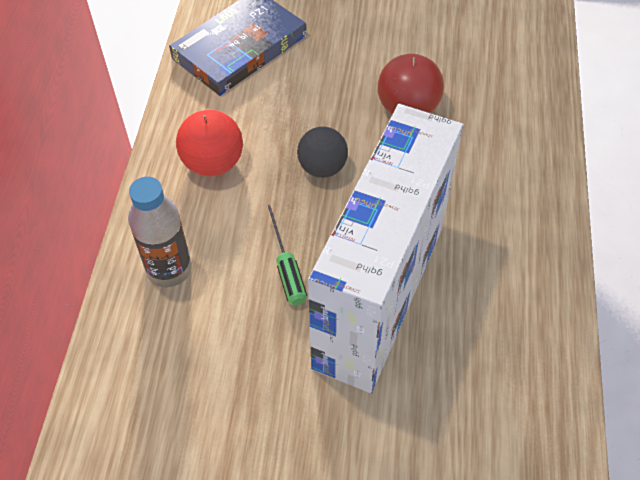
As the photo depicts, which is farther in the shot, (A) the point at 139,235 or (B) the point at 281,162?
(B) the point at 281,162

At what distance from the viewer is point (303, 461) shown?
751mm

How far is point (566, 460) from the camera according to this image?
750mm

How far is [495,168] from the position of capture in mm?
939

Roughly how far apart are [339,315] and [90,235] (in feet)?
3.994

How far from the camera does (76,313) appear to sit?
175.0 centimetres

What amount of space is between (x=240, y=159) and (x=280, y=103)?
0.097 meters

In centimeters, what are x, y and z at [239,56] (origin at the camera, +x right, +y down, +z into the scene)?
(-9.8, -22.4, 100.8)

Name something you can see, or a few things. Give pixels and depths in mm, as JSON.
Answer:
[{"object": "ball", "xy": [322, 152], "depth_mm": 889}]

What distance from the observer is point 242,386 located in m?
0.793

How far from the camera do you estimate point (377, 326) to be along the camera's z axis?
675 millimetres

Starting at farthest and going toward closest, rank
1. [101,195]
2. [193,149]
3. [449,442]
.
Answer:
[101,195] → [193,149] → [449,442]

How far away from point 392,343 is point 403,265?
0.147 metres

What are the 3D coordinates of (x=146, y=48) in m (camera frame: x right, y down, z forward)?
(-0.473, -0.522, 2.251)

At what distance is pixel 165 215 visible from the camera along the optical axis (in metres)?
0.772

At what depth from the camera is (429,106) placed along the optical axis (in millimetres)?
941

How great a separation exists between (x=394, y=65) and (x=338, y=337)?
0.364m

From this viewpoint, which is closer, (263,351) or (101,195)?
(263,351)
